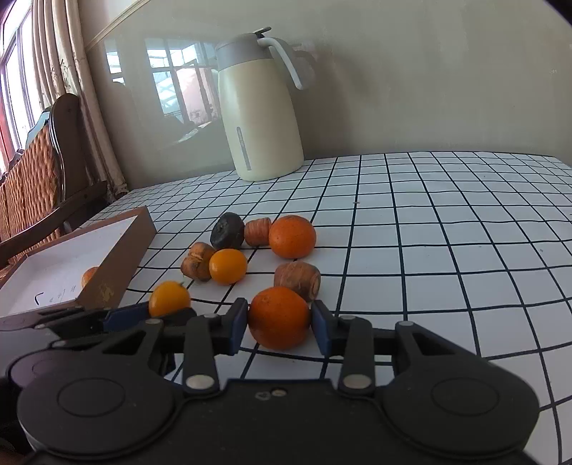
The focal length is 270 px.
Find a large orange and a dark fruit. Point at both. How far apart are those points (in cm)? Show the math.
Large orange: pixel (279, 315), depth ≈ 12.3 cm
Dark fruit: pixel (227, 234), depth ≈ 26.4 cm
Offset in the image plane ≈ 6.8 cm
Depth offset = 26.4 - 12.3 = 14.1 cm
Total distance = √(offset in the image plane² + depth offset²) = √(6.8² + 14.1²) = 15.7 cm
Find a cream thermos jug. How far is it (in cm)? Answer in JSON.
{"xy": [259, 118], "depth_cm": 41.3}
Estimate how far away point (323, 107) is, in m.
0.491
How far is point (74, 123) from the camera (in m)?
0.589
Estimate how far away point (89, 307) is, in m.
0.189
